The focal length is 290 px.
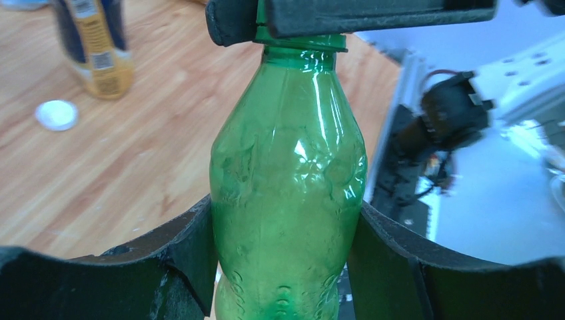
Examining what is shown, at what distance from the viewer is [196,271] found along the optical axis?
9.4 cm

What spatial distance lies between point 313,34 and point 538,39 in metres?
0.713

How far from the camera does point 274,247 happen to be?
0.100 meters

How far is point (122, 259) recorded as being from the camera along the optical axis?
0.205 feet

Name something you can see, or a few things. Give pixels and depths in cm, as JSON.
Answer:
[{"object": "yellow-labelled bottle", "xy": [96, 50], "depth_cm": 26.1}]

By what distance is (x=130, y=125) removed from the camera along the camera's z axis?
32.1 centimetres

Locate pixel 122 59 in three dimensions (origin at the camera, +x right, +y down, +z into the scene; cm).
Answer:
(-16.7, -10.4, 28.8)

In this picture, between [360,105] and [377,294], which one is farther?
[360,105]

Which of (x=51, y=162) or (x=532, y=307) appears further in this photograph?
(x=51, y=162)

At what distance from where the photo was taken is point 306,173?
3.68 inches

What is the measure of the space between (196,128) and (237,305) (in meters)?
0.273

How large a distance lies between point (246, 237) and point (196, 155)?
10.10 inches

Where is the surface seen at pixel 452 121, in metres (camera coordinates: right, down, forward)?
(0.211, -0.053, 0.368)

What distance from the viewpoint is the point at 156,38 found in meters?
0.391

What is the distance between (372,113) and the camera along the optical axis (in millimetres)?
506

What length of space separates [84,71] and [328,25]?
299 mm

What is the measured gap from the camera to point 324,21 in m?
0.072

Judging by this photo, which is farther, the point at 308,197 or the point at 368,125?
the point at 368,125
